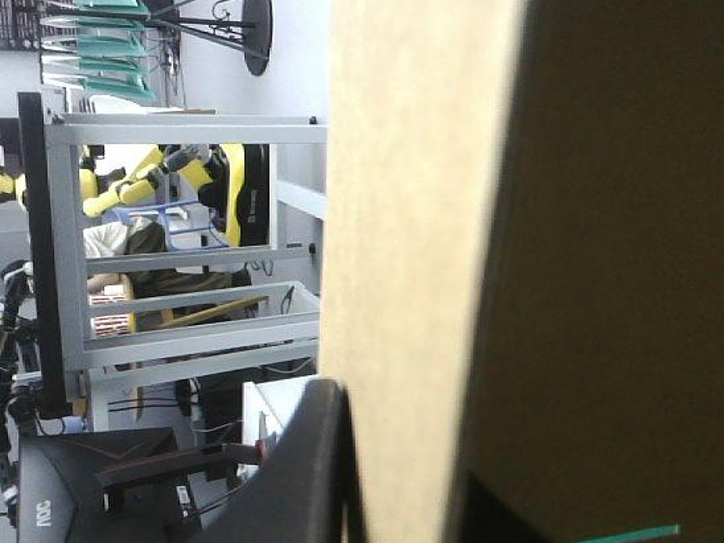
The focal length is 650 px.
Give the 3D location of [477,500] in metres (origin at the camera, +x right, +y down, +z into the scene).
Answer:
(0.014, 0.027, 0.078)

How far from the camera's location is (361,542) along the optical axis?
91 mm

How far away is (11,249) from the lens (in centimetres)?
420.7

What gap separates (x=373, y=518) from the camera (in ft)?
0.28

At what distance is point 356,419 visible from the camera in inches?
3.85

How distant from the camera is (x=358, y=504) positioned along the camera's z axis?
0.09m

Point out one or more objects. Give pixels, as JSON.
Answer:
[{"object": "board", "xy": [412, 169]}]

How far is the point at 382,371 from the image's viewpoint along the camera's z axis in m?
0.09

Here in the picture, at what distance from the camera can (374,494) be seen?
0.09 meters

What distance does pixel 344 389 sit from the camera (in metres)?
0.11

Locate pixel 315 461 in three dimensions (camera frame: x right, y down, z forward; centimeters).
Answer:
(-0.6, 2.5, 8.7)

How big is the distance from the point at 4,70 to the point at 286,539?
4737 mm
